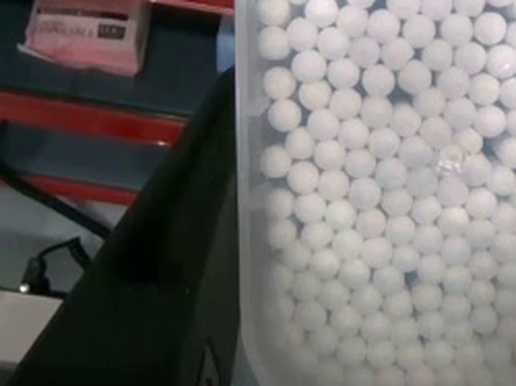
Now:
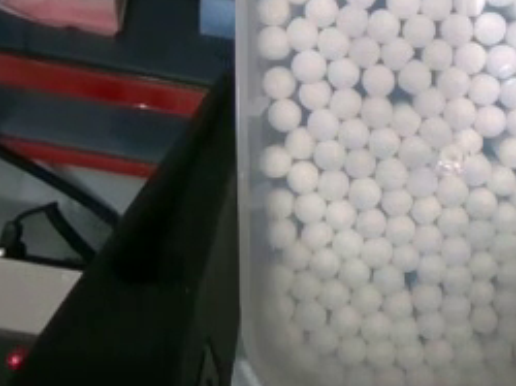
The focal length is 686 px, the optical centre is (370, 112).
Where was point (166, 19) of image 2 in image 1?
[183, 61]
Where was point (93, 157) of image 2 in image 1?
[115, 193]
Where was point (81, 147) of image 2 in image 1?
[103, 182]
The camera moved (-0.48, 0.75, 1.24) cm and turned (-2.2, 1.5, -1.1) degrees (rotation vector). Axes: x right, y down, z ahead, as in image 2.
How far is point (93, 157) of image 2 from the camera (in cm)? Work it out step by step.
Match in image 1: (115, 193)
Lens distortion: small
Corrected for the turn = (115, 193) rotated by (2.2, -1.5, 1.1) degrees = (94, 162)
Parallax in y = 162 − 157 = 5 px, too small to triangulate
Depth by eye ≈ 117.3 cm
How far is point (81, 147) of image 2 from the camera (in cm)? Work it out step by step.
Match in image 1: (103, 182)
Lens distortion: small
Corrected for the turn = (103, 182) rotated by (2.2, -1.5, 1.1) degrees = (82, 151)
Parallax in y = 151 − 147 = 4 px, too small to triangulate
Depth by eye ≈ 115.9 cm
